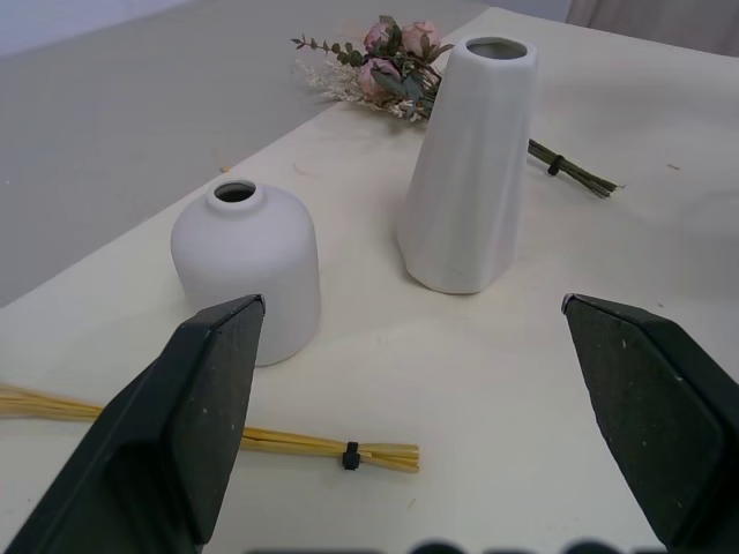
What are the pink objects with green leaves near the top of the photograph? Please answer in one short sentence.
They are flowers in a bouquet.
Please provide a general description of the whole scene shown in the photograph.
Two white vases, one tall and tapered and the other short and rounded, stand on a pale tabletop. A bouquet of pink flowers with green leaves lies behind the tall vase, and a bundle of yellowish stems lies in the foreground. Two dark gripper fingers extend into view from the left and right sides.
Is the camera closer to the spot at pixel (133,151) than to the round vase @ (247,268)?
No.
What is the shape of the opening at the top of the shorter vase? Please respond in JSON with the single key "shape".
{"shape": "round"}
